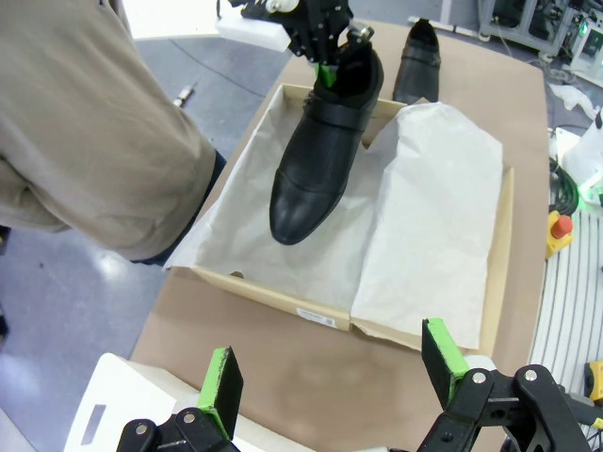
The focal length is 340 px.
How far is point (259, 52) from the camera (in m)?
2.059
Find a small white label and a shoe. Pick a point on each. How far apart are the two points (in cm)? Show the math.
Small white label: at (306, 313), depth ~ 41.3 cm
Shoe: at (311, 179), depth ~ 37.5 cm
Offset in the image plane ~ 15.8 cm
Depth offset = 41.3 - 37.5 = 3.8 cm
Distance = sqrt(offset in the image plane**2 + depth offset**2) = sqrt(15.8**2 + 3.8**2) = 16.3 cm
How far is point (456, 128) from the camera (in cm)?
47.5
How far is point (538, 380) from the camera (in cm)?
8.0
